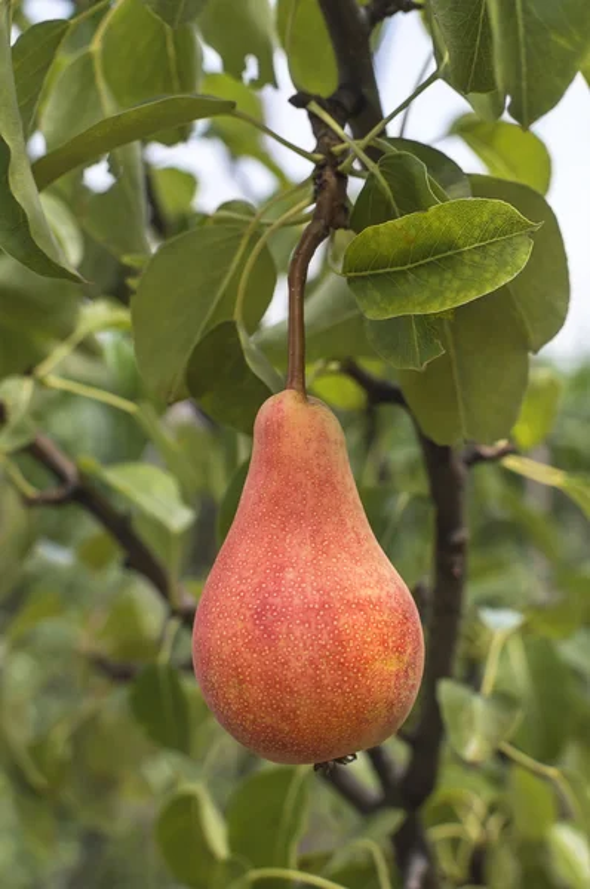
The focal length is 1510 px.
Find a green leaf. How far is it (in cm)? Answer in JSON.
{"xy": [125, 132], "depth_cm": 45.6}
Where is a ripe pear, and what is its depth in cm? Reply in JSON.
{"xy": [306, 603], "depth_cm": 40.1}
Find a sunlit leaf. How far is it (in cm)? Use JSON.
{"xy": [438, 258], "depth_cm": 41.2}
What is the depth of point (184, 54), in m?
0.588
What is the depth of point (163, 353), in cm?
52.4
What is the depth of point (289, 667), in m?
0.397
